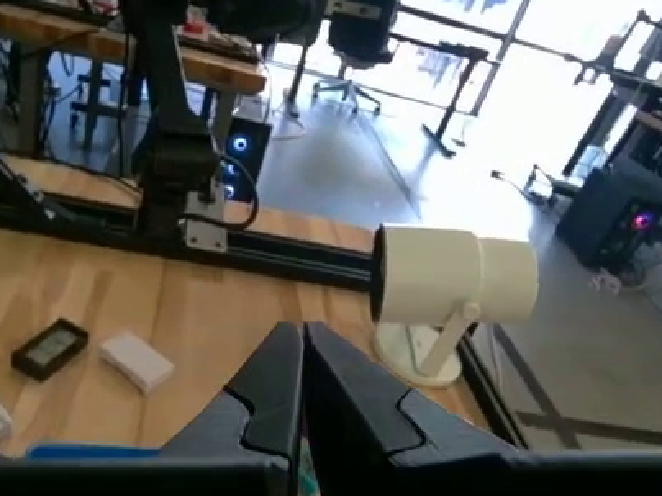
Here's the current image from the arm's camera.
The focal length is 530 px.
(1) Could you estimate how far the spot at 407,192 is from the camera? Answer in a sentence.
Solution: Seen from the camera, the spot at 407,192 lies at a depth of 3.597 m.
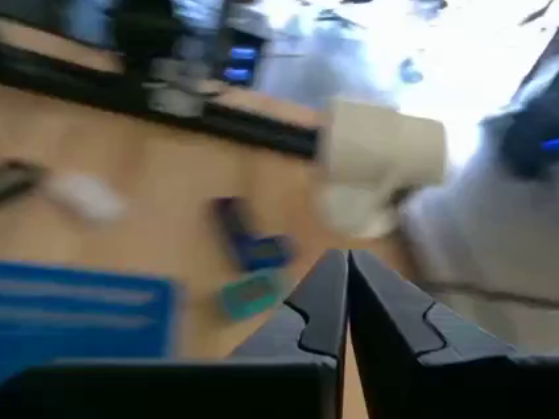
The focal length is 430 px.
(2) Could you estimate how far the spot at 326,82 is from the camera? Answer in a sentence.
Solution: Seen from the camera, the spot at 326,82 lies at a depth of 3.417 m.
